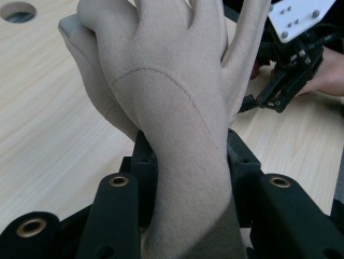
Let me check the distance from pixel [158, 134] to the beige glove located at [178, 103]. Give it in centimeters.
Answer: 1.3cm
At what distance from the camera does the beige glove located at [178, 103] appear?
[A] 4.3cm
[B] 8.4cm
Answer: B
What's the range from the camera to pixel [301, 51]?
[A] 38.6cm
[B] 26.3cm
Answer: B
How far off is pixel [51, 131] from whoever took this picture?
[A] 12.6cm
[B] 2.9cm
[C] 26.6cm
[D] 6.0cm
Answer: C
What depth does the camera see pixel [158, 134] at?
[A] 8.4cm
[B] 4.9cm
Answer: A
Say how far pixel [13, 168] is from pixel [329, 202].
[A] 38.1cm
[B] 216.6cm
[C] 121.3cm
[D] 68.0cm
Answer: A
